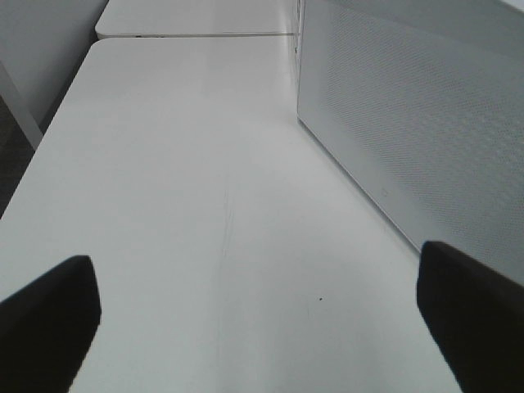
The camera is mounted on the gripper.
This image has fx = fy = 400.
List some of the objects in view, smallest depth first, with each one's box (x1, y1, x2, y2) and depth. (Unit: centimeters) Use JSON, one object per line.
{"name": "gray partition panel", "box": [298, 0, 524, 283], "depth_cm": 33.4}
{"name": "gray partition panel", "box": [0, 0, 107, 129], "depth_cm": 60.6}

